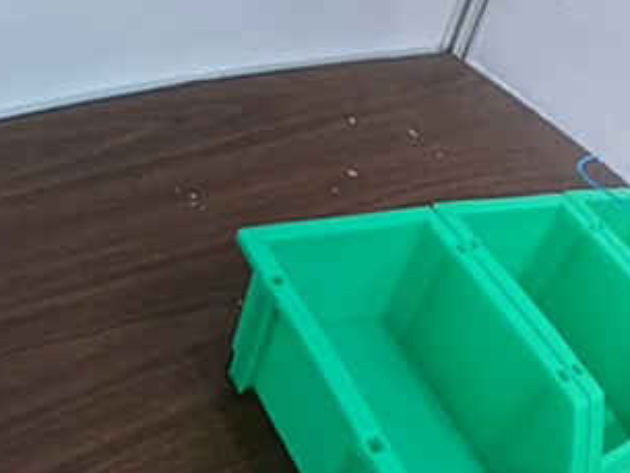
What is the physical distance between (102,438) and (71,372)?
43mm

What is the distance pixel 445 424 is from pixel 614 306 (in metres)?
0.139

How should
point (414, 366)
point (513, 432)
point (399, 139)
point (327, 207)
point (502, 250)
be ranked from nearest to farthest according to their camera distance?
point (513, 432), point (414, 366), point (502, 250), point (327, 207), point (399, 139)

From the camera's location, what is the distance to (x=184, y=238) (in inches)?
16.95

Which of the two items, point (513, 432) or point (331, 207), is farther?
point (331, 207)

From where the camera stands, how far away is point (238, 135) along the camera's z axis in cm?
54.6

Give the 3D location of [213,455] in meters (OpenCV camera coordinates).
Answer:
(-0.047, 0.104, 0.316)

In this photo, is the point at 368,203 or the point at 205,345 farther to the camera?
the point at 368,203

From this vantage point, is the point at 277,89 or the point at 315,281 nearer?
the point at 315,281

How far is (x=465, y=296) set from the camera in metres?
0.357

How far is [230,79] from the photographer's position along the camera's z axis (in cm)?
61.6

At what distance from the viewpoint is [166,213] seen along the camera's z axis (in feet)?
1.460

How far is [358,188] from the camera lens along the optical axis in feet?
1.738

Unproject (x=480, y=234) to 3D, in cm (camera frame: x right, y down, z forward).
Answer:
(9.8, -0.2, 40.7)

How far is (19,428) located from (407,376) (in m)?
0.213

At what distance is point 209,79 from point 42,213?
24.2cm

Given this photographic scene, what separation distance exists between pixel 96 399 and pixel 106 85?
12.61 inches

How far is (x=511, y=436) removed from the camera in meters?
0.336

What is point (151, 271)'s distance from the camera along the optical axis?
15.75 inches

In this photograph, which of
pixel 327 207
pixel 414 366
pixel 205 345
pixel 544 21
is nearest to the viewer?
pixel 205 345

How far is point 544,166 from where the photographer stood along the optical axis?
0.661 meters

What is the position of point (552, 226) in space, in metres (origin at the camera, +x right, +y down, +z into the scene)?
(0.156, -0.009, 0.441)

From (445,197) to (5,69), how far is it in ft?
1.187
